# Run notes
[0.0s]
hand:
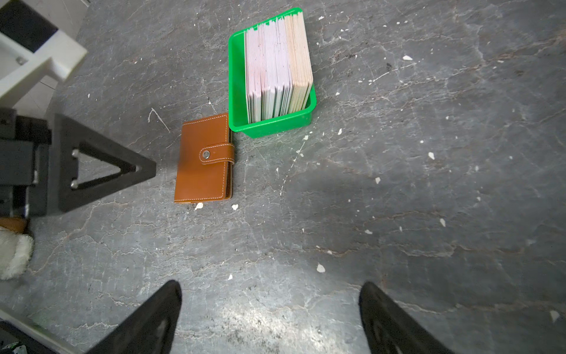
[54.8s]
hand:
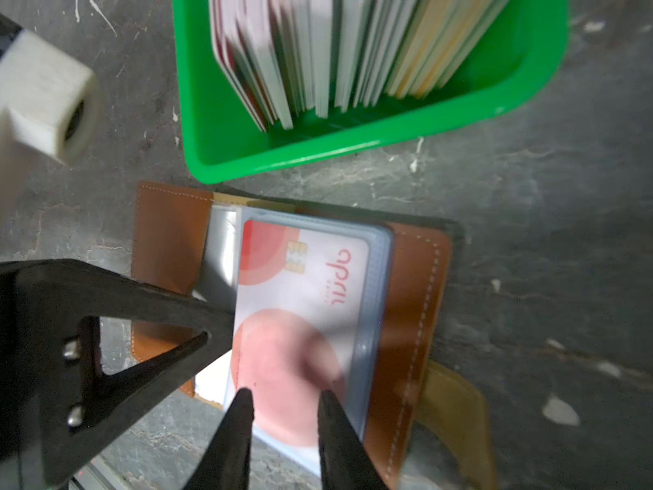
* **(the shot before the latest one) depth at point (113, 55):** 420 millimetres
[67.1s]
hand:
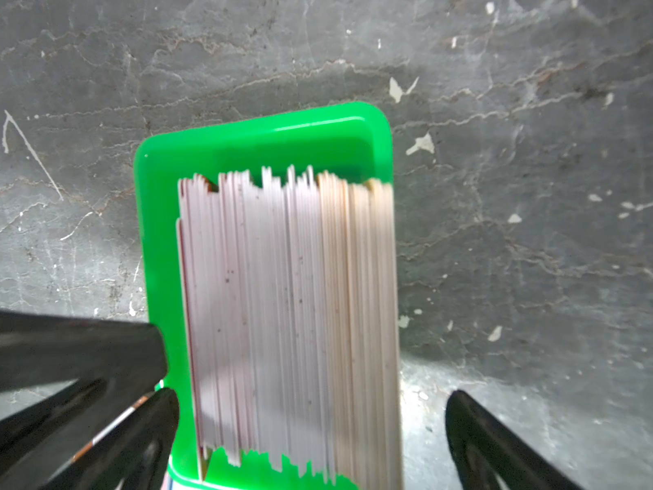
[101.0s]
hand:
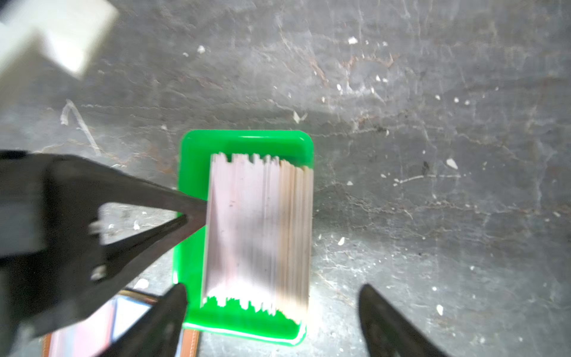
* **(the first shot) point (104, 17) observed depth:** 479 millimetres
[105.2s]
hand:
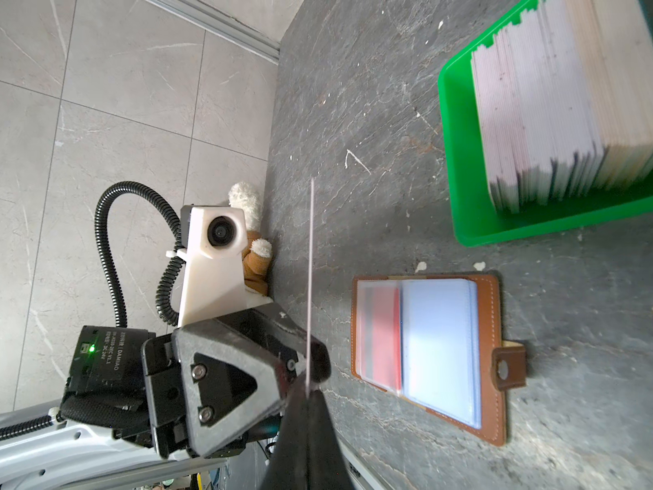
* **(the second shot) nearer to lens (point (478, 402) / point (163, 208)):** point (478, 402)
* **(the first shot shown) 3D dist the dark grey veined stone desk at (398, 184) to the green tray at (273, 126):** 136 millimetres
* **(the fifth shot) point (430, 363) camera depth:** 228 millimetres
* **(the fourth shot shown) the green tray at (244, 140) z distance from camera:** 141 millimetres
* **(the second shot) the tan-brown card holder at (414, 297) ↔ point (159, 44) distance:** 183 millimetres
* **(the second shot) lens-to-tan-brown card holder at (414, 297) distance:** 95 millimetres
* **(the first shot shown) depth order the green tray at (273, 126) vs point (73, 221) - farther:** point (73, 221)
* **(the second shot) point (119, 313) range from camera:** 90 millimetres
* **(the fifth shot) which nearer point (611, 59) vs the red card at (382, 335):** point (611, 59)
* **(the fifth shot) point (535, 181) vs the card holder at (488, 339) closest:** point (535, 181)
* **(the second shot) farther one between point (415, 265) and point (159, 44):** point (159, 44)
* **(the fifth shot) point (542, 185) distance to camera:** 156 millimetres
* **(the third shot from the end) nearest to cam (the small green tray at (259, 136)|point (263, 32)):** the small green tray at (259, 136)
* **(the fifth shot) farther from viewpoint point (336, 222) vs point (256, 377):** point (336, 222)
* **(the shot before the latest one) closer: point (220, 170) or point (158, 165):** point (220, 170)
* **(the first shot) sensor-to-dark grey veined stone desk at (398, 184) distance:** 187 millimetres
